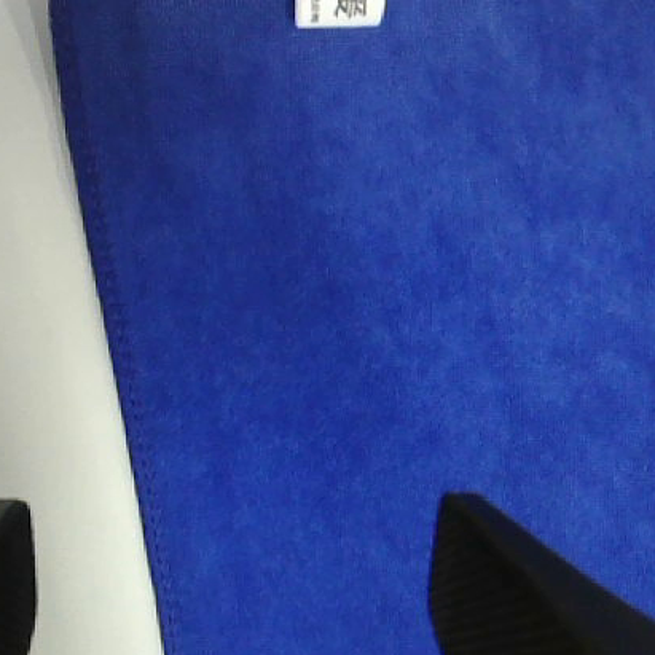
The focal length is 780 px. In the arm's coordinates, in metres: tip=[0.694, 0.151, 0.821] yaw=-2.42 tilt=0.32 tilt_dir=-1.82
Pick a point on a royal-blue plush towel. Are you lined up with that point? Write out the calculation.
Royal-blue plush towel: pixel (419, 255)
Going straight down, the gripper lands at: (133, 403)
Error right in the image ≈ 0.084 m
Error up in the image ≈ 0.039 m
Image right, in the arm's axes = (cos(yaw), sin(yaw)) = (cos(-2.42), sin(-2.42)) = (-0.751, -0.661)
Image up, in the arm's axes = (-sin(yaw), cos(yaw)) = (0.661, -0.751)
Move = error right * image right + error up * image up = 0.084 * (-0.751, -0.661) + 0.039 * (0.661, -0.751) = (-0.037, -0.085) m
Target = tip + move = (0.694, 0.151) + (-0.037, -0.085) = (0.657, 0.066) m
Length of the move = sqrt((-0.037)^2 + (-0.085)^2) = 0.093 m
Lined up (within 0.02 m)? 0.093 >= 0.02, so no
